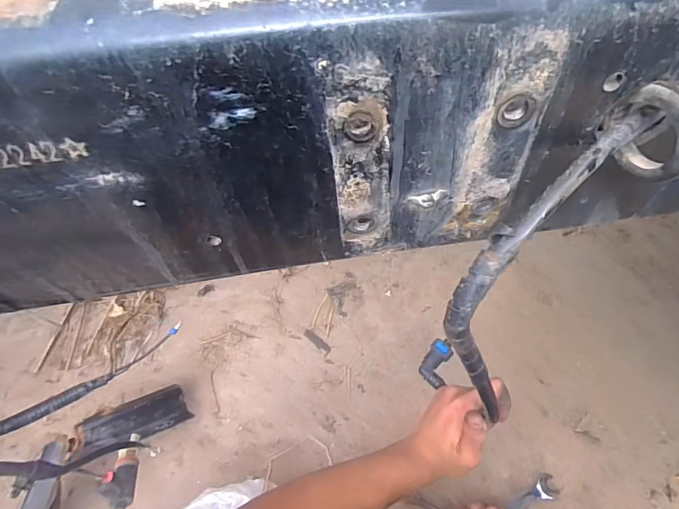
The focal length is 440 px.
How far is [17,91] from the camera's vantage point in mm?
173

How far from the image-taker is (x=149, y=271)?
0.911 feet

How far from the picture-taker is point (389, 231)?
27.2 cm

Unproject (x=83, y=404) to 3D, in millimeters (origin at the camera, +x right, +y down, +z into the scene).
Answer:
(-451, 267, 812)

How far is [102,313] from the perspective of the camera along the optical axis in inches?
36.62

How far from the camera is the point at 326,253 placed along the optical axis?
0.934 ft

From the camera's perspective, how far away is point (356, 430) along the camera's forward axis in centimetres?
74.5

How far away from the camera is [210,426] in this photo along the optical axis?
0.765 meters

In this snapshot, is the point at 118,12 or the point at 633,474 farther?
the point at 633,474

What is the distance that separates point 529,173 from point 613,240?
2.786 ft

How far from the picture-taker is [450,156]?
0.728ft

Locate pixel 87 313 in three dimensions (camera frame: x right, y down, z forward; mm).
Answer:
(-514, 121, 937)

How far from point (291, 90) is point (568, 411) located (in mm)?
751

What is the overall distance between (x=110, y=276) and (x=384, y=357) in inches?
24.21

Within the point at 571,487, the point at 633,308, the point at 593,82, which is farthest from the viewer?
the point at 633,308

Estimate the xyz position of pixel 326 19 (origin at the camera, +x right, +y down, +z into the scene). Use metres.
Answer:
(-0.004, -0.088, 0.163)

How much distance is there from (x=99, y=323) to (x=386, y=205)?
85.7 cm

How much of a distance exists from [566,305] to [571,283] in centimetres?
5.3

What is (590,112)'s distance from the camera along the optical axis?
0.674 ft

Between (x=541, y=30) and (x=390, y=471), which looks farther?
(x=390, y=471)

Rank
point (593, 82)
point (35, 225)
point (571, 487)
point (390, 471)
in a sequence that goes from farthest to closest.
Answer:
1. point (571, 487)
2. point (390, 471)
3. point (35, 225)
4. point (593, 82)

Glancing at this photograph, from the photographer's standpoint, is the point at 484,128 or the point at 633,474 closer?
the point at 484,128

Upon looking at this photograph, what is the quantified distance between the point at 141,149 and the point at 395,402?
0.675 meters
